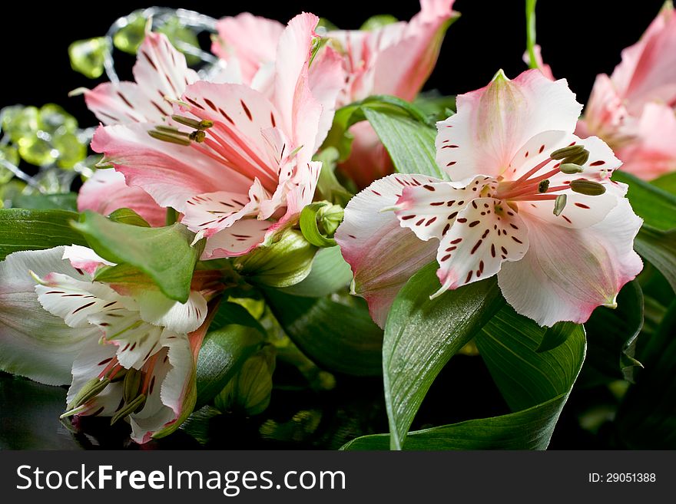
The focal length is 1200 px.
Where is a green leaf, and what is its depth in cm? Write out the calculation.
Pixel: (518, 388)
Edge pixels: (342, 448), (582, 337)
Span in the image = sqrt((582 - 342)**2 + (448 - 337)**2) = 264 px
Real span ~ 5.8 cm
Distance from the camera = focal length * real span / span in the image = 1200 * 5.8 / 264 = 26.4 cm
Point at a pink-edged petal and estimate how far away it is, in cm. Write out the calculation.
Pixel: (162, 166)
Edge pixels: (93, 140), (245, 190)
Span in the image = sqrt((245 - 93)**2 + (190 - 140)**2) = 160 px
Real span ~ 3.6 cm
Distance from the camera = focal length * real span / span in the image = 1200 * 3.6 / 160 = 27.0 cm
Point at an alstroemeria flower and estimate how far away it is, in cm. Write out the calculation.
Pixel: (502, 210)
Edge pixels: (336, 233), (626, 189)
Span in the image = sqrt((626 - 336)**2 + (233 - 189)**2) = 293 px
Real span ~ 6.1 cm
Distance from the camera = focal length * real span / span in the image = 1200 * 6.1 / 293 = 25.0 cm
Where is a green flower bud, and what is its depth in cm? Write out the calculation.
Pixel: (278, 261)
Edge pixels: (239, 272), (316, 249)
Span in the image = sqrt((316 - 239)**2 + (272 - 249)**2) = 80 px
Real span ~ 1.7 cm
Distance from the camera = focal length * real span / span in the image = 1200 * 1.7 / 80 = 25.5 cm
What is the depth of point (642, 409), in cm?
31.2
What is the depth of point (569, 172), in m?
0.240
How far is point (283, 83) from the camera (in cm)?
26.3
